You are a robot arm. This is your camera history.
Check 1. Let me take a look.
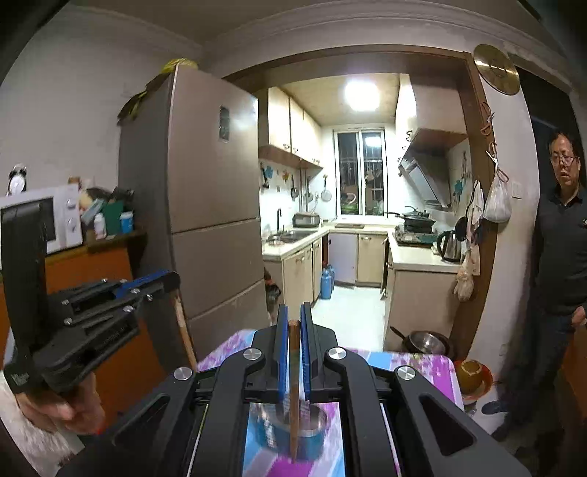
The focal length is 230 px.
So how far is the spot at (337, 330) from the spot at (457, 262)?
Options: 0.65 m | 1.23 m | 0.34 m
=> 1.23 m
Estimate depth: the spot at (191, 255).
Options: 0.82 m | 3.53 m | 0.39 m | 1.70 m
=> 0.82 m
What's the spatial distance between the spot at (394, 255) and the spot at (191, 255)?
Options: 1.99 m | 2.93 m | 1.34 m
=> 1.34 m
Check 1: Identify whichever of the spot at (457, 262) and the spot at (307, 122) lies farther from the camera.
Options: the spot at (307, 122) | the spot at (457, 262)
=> the spot at (307, 122)
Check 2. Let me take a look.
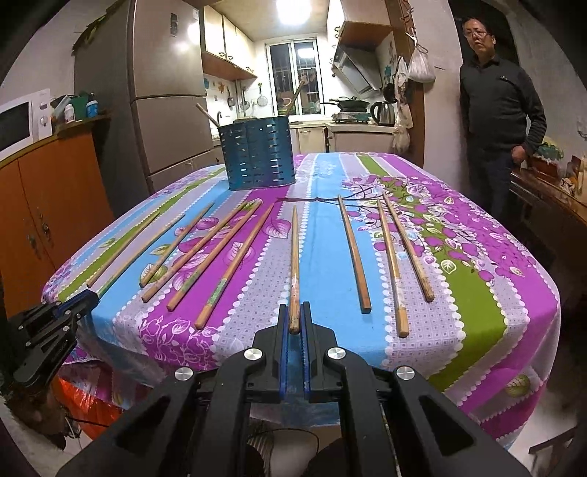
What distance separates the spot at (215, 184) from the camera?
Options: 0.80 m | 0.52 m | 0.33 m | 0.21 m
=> 0.52 m
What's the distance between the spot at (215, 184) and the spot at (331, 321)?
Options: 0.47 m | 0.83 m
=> 0.47 m
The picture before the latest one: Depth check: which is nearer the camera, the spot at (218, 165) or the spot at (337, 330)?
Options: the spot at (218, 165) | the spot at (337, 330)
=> the spot at (218, 165)
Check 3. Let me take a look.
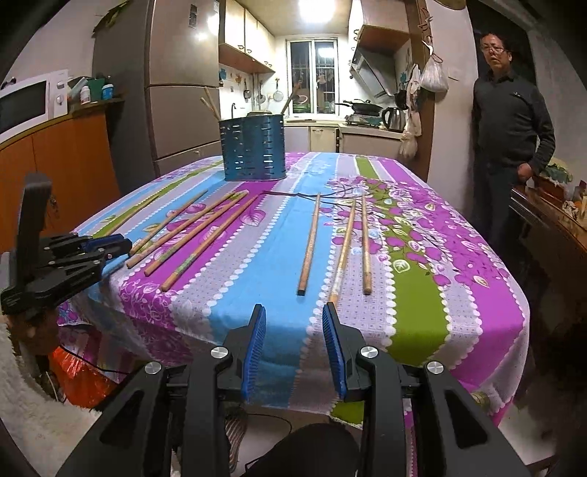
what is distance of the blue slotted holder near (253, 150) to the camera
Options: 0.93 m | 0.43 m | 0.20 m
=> 0.43 m
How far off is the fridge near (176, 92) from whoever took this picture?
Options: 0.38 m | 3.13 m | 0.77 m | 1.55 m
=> 0.77 m
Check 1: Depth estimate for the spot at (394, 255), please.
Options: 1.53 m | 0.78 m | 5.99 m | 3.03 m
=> 1.53 m
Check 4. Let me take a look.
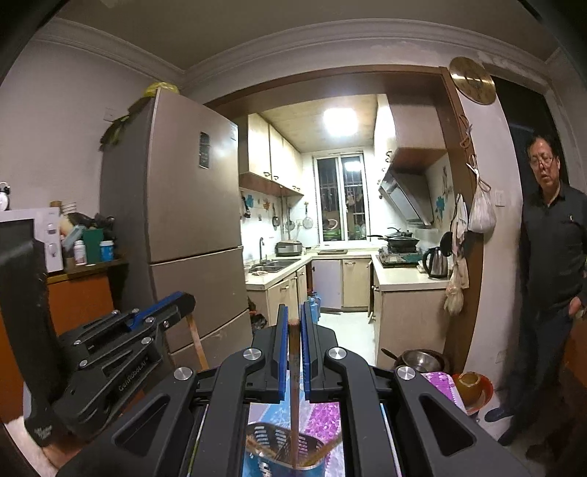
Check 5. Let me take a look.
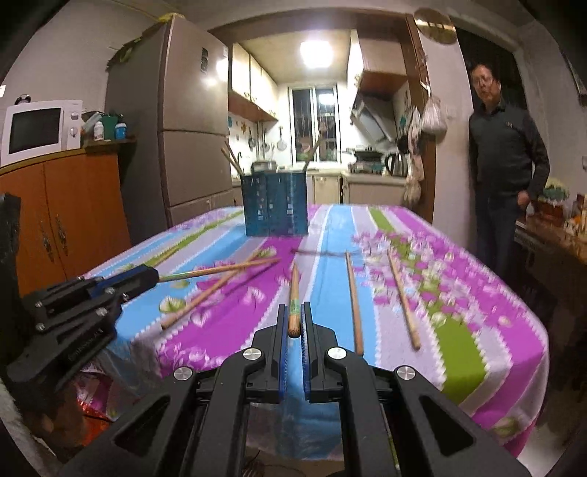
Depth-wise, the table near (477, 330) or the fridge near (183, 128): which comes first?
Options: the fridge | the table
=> the table
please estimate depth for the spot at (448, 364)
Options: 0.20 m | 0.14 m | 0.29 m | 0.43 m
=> 0.14 m
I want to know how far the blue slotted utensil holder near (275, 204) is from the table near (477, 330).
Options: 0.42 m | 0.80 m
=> 0.42 m
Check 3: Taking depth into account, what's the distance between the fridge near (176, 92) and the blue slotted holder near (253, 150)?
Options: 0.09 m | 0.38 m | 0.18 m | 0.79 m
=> 0.79 m
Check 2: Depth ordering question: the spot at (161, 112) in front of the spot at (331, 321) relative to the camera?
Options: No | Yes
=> No
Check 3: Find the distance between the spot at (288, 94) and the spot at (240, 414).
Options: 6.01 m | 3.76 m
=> 3.76 m
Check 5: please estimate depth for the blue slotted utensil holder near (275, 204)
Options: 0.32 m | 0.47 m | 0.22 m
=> 0.47 m
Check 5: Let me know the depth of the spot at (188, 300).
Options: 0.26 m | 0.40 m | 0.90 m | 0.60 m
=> 0.26 m
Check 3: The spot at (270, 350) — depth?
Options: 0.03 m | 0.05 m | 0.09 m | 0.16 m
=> 0.16 m
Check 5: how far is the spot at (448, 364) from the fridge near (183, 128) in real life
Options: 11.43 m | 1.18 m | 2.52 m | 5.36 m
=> 1.18 m
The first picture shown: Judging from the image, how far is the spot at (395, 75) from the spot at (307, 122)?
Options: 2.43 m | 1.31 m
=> 1.31 m
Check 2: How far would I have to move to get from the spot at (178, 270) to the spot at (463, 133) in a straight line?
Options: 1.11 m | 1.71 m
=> 1.71 m
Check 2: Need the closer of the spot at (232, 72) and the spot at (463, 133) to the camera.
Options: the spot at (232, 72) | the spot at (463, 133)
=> the spot at (463, 133)
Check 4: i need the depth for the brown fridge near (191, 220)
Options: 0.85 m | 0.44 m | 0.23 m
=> 0.85 m
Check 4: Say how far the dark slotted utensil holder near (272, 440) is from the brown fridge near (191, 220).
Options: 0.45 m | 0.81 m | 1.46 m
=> 0.81 m
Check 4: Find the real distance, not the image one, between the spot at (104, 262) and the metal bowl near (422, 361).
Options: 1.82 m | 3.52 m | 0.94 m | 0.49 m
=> 1.82 m
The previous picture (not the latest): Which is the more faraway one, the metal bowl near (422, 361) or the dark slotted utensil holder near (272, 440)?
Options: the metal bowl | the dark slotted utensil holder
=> the metal bowl
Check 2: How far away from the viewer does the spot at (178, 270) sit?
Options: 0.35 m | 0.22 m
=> 0.22 m
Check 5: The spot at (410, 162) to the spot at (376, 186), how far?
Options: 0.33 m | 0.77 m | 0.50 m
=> 0.33 m
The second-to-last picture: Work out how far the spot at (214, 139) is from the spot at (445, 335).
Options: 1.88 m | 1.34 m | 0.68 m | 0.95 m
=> 1.88 m
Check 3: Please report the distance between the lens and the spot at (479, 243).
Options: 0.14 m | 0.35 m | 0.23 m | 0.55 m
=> 0.23 m
